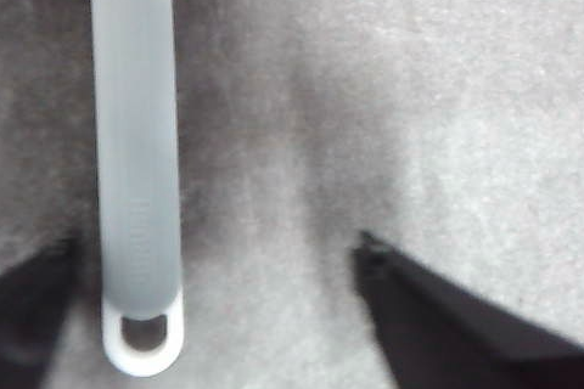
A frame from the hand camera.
What vertical offset, in the gripper frame, lies between the cup brush @ (136, 90) and the gripper's approach axis? (Unit: inches) Up 1.5 inches
Is the cup brush @ (136, 90) sitting left or right of the fingertips? Left
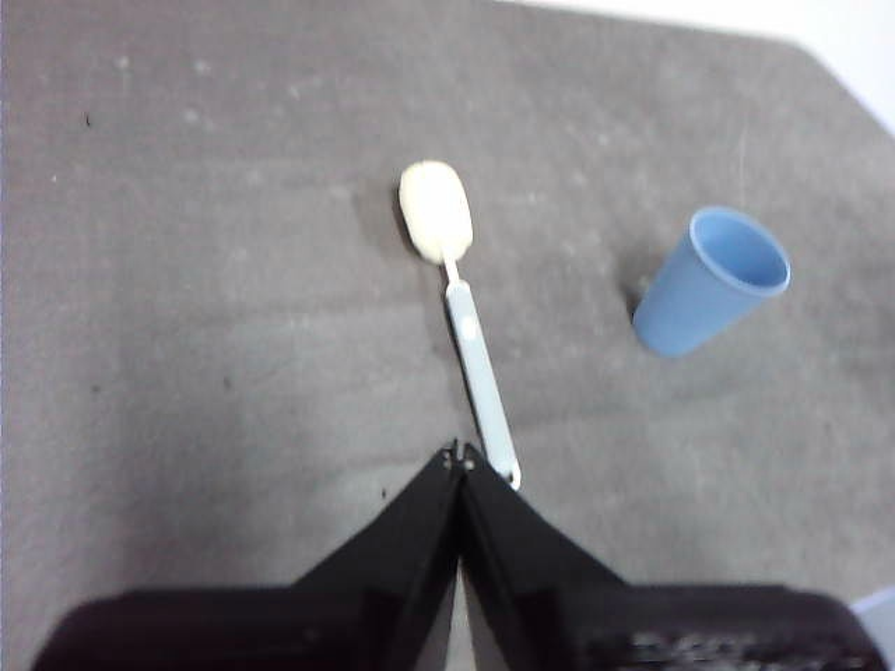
Is the cup @ (711, 281) sitting left or right of the fingertips? Right
